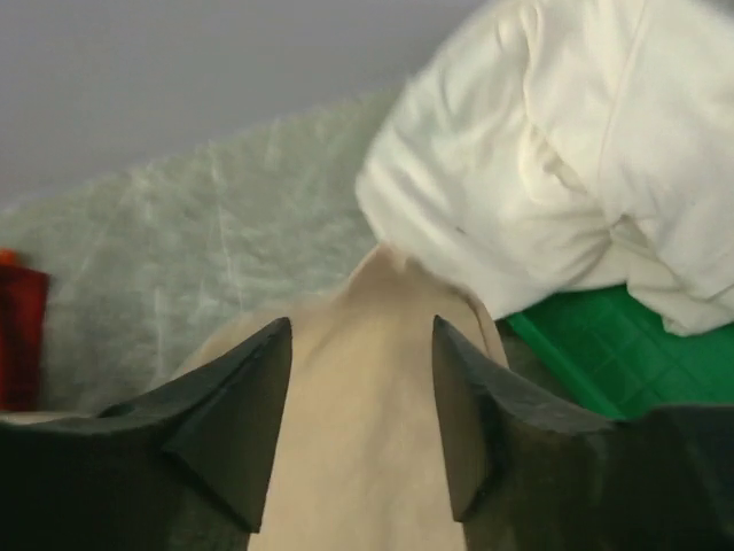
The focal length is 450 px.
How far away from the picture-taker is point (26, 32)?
37.7 cm

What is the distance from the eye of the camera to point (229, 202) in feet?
1.76

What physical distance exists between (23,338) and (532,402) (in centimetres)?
65.3

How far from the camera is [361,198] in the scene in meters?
0.43

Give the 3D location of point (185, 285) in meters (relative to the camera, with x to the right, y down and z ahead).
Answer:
(-0.225, 0.014, 0.529)

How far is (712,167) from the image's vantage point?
12.55 inches

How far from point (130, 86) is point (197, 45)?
0.10 m

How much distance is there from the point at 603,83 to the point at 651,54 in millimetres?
37

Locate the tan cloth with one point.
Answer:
(357, 436)

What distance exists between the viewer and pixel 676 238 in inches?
12.02

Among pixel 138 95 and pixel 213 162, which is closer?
pixel 138 95

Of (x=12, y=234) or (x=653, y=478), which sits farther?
(x=12, y=234)

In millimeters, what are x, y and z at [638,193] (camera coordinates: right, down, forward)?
(190, -58, 325)

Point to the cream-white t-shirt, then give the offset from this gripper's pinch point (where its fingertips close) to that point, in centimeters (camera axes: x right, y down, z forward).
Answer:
[562, 172], offset (15.9, -10.1, 22.2)

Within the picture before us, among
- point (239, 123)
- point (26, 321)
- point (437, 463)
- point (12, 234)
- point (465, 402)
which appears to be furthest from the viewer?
point (12, 234)

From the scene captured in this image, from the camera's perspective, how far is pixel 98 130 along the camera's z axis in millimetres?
498

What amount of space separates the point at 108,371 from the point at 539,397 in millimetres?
583

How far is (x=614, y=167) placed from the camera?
345 millimetres

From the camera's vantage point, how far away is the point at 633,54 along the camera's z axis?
1.150ft
